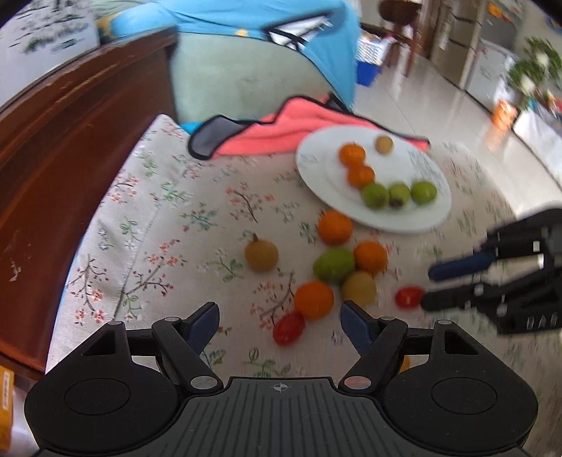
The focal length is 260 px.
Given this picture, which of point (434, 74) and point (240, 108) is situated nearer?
point (240, 108)

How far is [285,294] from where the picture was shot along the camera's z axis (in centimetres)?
21.1

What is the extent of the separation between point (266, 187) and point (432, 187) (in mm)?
194

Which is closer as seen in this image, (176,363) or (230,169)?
(176,363)

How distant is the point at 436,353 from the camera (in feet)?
0.22

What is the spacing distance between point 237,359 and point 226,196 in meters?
0.17

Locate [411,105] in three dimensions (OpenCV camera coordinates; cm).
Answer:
(86.3, -91.8, 141.5)

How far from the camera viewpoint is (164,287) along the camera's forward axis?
209 mm

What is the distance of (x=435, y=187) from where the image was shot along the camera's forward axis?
0.26 m

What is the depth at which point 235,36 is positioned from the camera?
30.9cm

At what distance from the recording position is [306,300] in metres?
0.19

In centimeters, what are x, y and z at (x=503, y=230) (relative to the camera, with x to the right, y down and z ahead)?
(18.6, -1.1, 16.2)

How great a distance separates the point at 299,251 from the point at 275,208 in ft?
0.20

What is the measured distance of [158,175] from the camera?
0.28 m

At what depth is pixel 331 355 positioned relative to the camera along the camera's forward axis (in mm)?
181

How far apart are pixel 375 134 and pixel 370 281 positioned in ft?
0.86

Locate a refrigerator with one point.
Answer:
(491, 52)

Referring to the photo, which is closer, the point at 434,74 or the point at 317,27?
the point at 317,27
